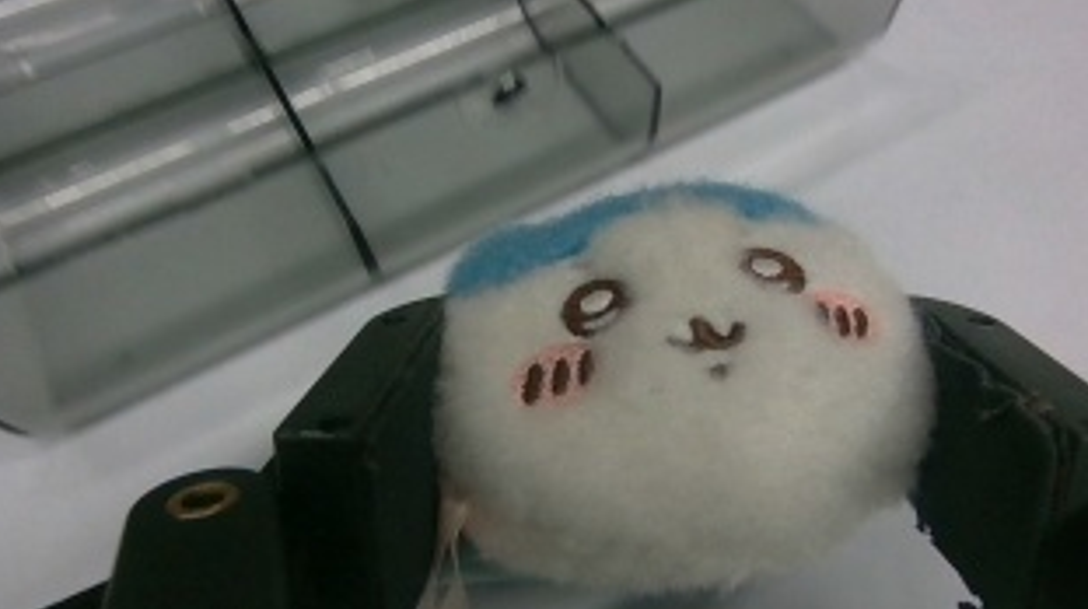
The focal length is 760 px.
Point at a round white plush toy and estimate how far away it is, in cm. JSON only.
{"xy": [683, 400], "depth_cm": 7.0}
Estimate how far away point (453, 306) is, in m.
0.09
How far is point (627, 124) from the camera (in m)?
0.14
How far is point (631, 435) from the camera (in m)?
0.07
